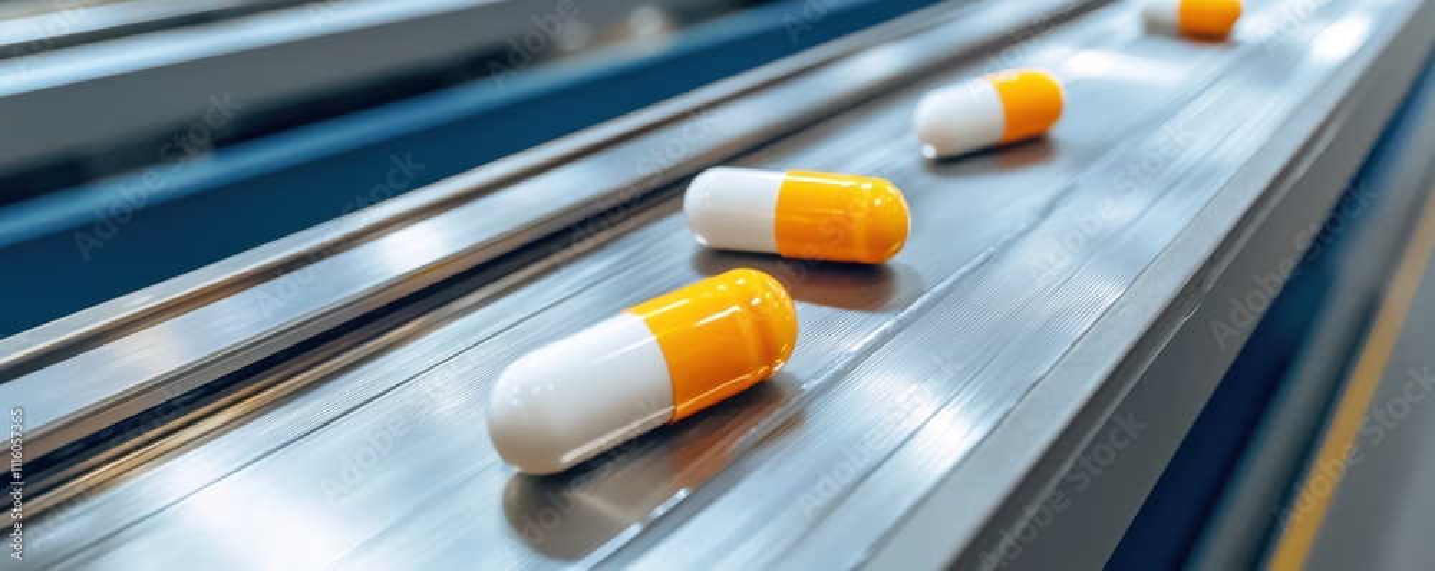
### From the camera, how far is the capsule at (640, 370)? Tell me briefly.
From the viewpoint of this photo, the capsule at (640, 370) is 7.5 cm away.

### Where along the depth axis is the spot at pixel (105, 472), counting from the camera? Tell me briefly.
Measured from the camera, the spot at pixel (105, 472) is 8.0 cm away.

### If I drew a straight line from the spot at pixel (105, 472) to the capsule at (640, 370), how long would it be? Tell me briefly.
The straight-line distance between the spot at pixel (105, 472) and the capsule at (640, 370) is 3.4 cm.

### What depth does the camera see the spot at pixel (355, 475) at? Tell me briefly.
The range from the camera to the spot at pixel (355, 475) is 7.9 cm.

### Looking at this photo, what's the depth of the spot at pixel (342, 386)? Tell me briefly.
Relative to the camera, the spot at pixel (342, 386) sits at a depth of 8.9 cm.

